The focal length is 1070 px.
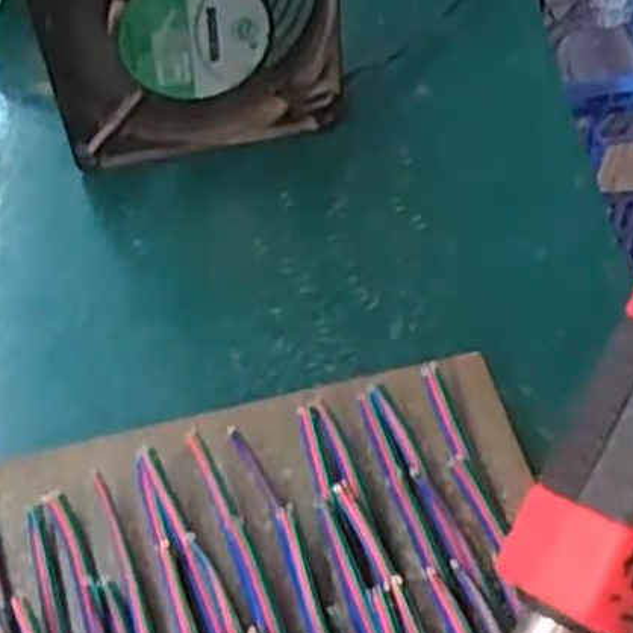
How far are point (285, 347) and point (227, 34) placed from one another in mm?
128

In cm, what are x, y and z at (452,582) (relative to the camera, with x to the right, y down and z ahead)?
(3.8, 7.5, 30.2)

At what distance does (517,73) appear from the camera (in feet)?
1.660

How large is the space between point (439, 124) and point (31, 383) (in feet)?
0.694

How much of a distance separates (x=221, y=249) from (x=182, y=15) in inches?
3.65

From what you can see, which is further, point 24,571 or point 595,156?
point 595,156

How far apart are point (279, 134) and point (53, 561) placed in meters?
0.228

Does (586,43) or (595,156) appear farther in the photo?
(586,43)

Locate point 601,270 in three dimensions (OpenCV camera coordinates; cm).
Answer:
(11.5, -1.9, 43.1)

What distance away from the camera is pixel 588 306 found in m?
0.420

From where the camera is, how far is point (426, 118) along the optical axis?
48.2 cm

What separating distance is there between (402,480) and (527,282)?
0.138 metres

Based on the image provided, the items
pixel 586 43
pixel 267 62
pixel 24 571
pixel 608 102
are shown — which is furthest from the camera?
pixel 586 43

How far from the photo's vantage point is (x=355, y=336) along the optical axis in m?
0.414

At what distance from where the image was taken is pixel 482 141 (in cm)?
47.4

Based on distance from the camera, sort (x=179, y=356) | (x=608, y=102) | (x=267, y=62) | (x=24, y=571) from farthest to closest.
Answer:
(x=608, y=102) → (x=267, y=62) → (x=179, y=356) → (x=24, y=571)

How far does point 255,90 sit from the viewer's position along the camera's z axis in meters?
0.460

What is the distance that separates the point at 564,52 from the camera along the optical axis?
56.07 inches

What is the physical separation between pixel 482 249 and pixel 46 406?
0.184 m

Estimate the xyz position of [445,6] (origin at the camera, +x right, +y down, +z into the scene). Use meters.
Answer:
(0.063, -0.150, 0.519)

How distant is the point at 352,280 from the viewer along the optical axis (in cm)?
43.1

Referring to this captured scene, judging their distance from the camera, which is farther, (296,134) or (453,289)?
(296,134)

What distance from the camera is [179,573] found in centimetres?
30.5
